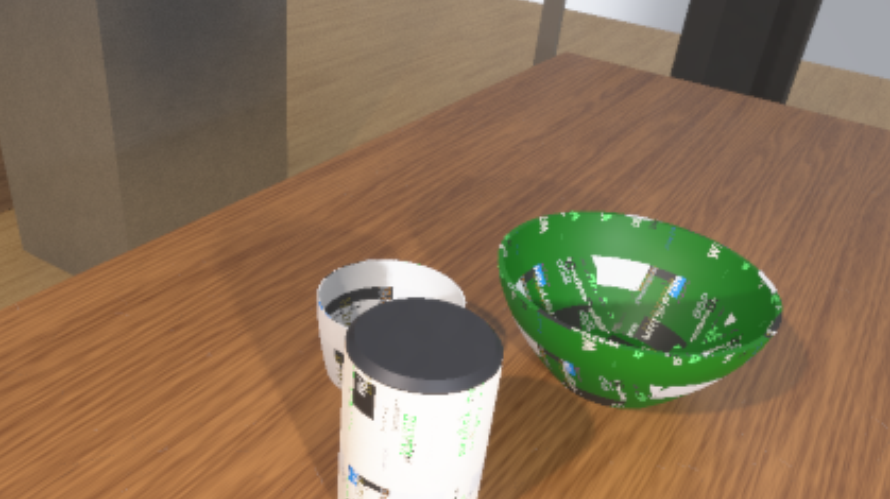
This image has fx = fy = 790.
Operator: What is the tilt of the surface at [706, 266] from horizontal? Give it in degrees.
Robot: 68
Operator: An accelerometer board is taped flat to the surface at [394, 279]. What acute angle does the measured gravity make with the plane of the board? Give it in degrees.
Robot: 4
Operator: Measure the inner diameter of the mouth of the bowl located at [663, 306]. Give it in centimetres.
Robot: 17.1
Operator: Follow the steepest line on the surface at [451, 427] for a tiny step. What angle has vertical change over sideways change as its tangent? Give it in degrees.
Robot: 90
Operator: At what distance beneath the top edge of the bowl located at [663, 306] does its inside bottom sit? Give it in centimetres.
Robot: 7.2
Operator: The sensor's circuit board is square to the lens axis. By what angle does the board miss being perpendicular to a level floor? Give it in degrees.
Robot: 28
